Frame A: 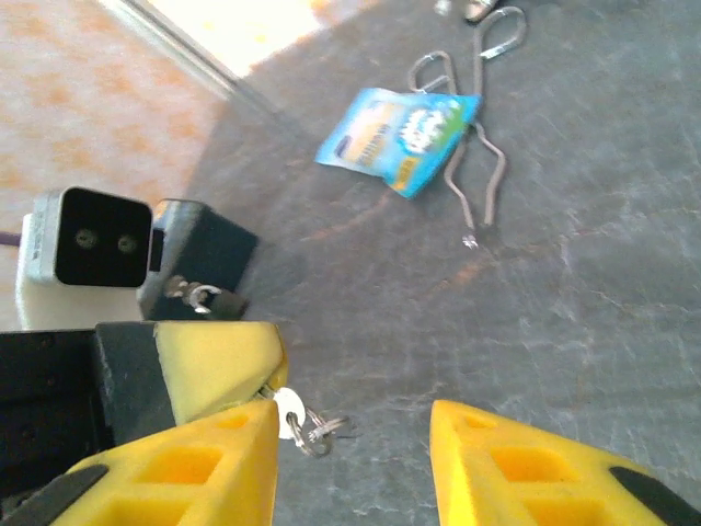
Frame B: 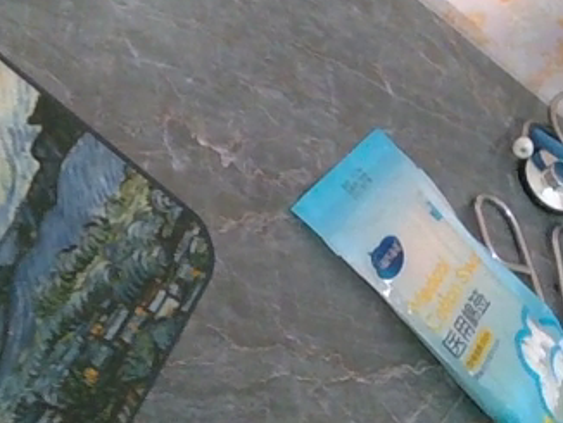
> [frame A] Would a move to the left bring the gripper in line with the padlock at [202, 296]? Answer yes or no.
Yes.
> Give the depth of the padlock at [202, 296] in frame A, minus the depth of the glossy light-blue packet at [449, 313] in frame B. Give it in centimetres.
11.4 cm.
